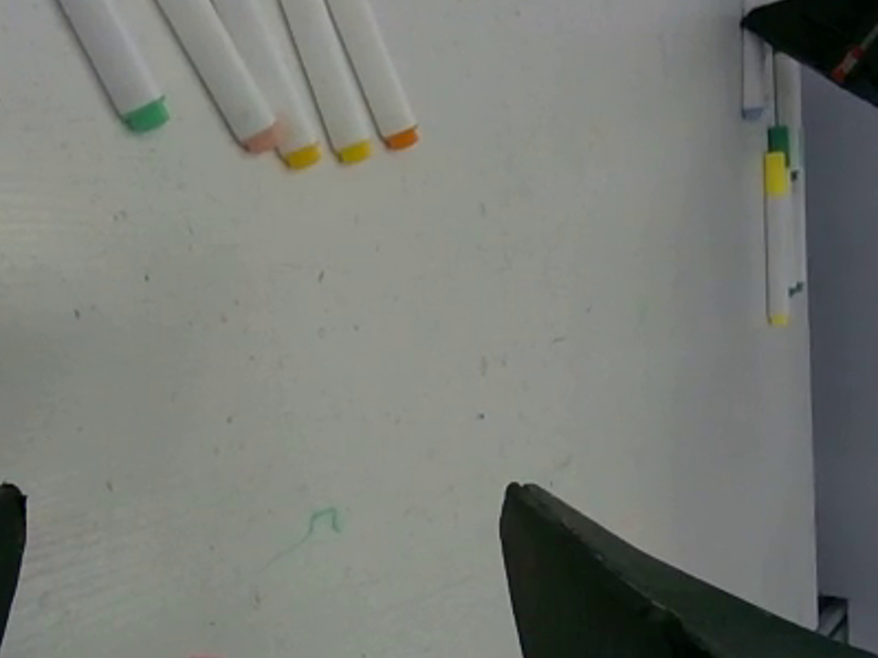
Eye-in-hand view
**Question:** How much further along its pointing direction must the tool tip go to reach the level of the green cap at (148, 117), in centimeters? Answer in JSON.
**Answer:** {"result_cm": 12.1}

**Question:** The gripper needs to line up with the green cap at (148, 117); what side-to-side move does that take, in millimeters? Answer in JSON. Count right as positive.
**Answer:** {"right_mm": -38}

